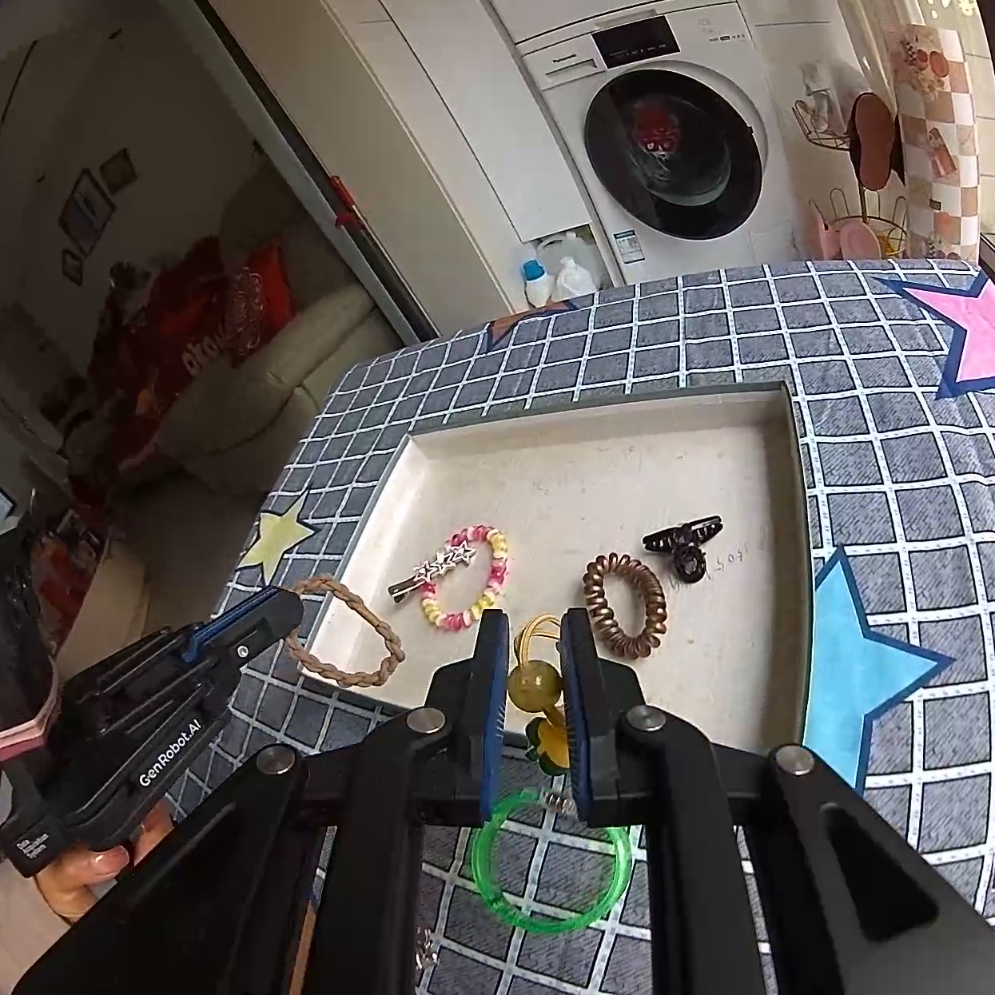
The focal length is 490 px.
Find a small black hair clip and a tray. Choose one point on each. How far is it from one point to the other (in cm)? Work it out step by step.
Small black hair clip: at (678, 542), depth ~ 24.4 cm
Tray: at (576, 484), depth ~ 32.1 cm
Difference across the image ~ 5.6 cm
Depth difference = 32.1 - 24.4 = 7.7 cm
Distance = sqrt(difference across the image**2 + depth difference**2) = sqrt(5.6**2 + 7.7**2) = 9.5 cm
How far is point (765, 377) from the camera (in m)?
0.309
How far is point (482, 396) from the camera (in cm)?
44.1
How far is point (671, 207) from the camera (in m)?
1.102
